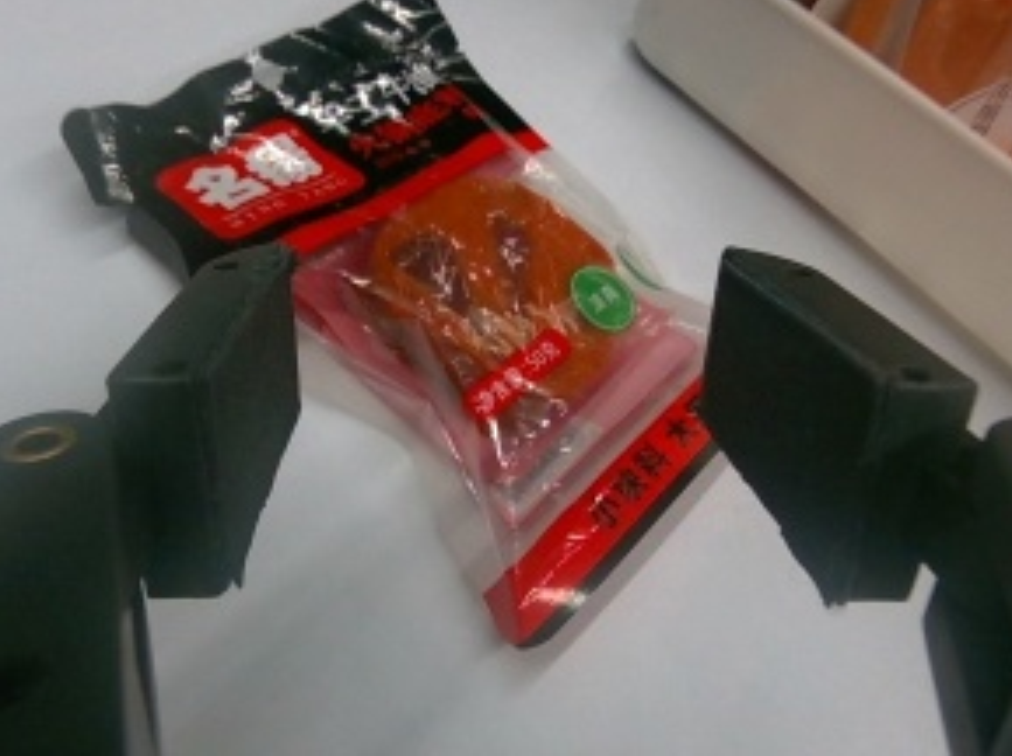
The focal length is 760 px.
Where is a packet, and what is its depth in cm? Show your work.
Position in the image: (337, 145)
Opposite edges: (230, 61), (657, 520)
Size in pixels = sqrt((657 - 230)**2 + (520 - 61)**2) = 627 px
Actual size ~ 15.4 cm
Depth = focal length * actual size / size in pixels = 760 * 15.4 / 627 = 18.7 cm
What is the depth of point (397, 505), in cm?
15.8
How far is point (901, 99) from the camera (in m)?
0.201
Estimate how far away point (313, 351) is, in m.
0.172
